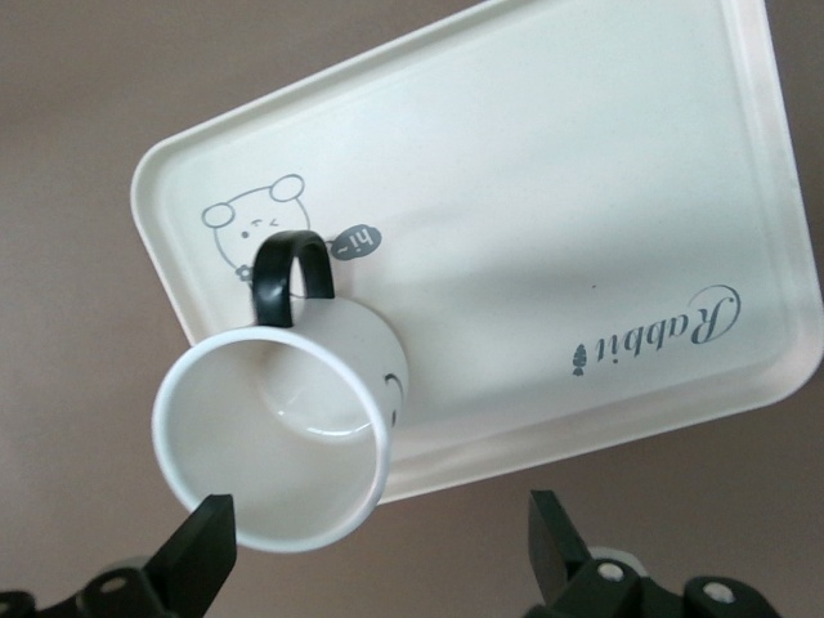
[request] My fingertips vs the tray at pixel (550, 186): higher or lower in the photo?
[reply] lower
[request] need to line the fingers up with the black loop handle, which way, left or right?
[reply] left
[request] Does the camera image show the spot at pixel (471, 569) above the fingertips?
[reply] no
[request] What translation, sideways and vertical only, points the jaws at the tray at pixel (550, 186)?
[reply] 7.6 centimetres to the right, 11.8 centimetres up
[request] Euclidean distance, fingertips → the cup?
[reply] 13.7 centimetres
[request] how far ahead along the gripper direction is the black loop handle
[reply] 3.9 centimetres
